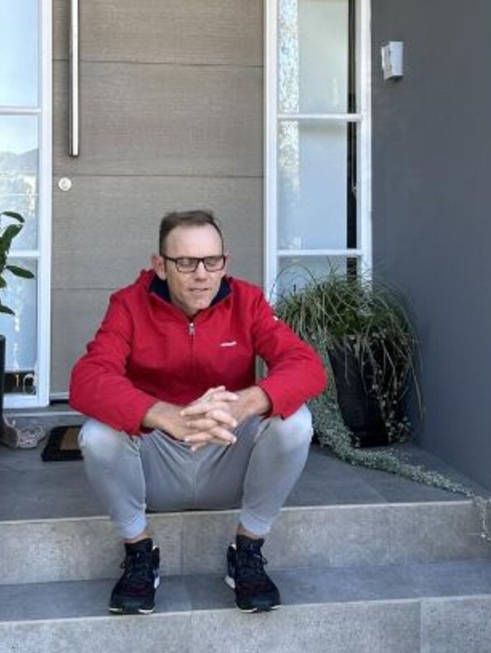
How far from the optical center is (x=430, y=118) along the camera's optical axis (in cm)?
307

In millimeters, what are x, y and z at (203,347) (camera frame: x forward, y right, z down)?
(2289, -107, 54)

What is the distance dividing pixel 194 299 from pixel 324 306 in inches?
43.9

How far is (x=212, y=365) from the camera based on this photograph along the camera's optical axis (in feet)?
7.58

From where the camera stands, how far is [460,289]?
283 cm

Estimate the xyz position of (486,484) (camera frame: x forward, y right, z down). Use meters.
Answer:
(2.68, 0.73, 0.48)

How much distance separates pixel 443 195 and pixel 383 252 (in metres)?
0.71

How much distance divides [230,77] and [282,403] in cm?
213

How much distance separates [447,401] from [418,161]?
88 centimetres

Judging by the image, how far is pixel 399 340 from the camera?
10.5 feet

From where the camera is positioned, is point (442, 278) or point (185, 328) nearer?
point (185, 328)

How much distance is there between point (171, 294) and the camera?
2276mm

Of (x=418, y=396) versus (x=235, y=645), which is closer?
(x=235, y=645)

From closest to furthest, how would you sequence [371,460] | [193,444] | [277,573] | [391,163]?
1. [193,444]
2. [277,573]
3. [371,460]
4. [391,163]

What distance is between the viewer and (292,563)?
246 centimetres

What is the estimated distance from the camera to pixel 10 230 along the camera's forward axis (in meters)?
2.98

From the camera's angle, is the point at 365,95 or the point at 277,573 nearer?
the point at 277,573

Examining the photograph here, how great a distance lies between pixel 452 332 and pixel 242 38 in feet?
5.55

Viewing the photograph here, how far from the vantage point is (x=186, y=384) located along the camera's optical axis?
2.33 meters

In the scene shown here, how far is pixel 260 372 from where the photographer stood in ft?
10.2

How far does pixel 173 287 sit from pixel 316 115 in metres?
1.87

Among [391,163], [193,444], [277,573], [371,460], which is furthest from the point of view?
[391,163]

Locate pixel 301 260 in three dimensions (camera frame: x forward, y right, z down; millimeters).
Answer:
(3897, 246, -289)
